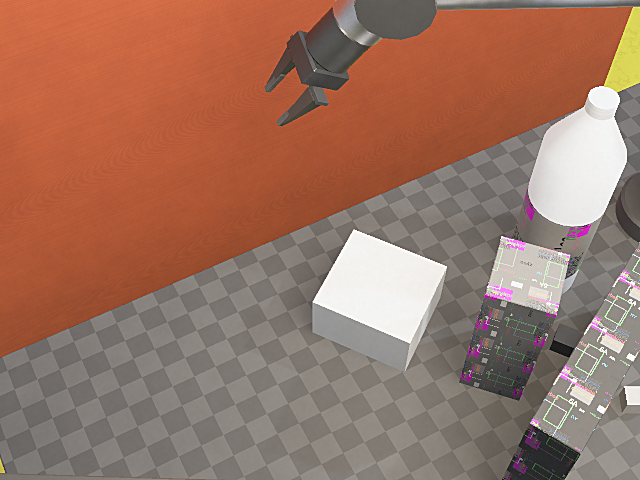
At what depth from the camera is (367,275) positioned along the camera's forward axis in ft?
3.506

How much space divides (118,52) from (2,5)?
17.8cm

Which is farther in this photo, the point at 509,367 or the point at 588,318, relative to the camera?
the point at 588,318

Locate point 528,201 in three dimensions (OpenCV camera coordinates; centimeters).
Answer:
(23.3, -4.3, 103.6)

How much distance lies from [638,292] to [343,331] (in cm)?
33.1

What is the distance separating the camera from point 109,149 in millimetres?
1361

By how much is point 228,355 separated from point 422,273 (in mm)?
247

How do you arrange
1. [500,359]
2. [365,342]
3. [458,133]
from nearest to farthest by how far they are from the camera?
[500,359], [365,342], [458,133]

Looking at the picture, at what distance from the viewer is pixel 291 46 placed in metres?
1.047

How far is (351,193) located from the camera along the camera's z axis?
5.830 ft

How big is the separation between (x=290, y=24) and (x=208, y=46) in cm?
12.9

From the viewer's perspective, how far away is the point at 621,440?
1.036 meters

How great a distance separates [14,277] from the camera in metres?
1.478

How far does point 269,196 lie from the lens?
5.418 feet

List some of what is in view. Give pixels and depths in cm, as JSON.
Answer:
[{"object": "box", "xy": [378, 299], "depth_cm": 105.1}]

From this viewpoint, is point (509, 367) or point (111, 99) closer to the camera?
point (509, 367)

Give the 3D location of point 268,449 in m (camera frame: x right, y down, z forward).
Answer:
(-0.057, 0.232, 1.027)

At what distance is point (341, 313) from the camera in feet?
3.414
